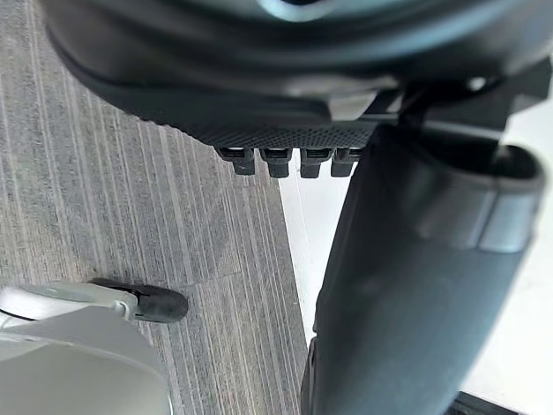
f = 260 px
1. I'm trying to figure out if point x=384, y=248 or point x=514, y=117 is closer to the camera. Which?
point x=384, y=248
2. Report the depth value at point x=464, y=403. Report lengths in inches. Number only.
13.9
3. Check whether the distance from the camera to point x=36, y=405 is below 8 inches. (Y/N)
Y
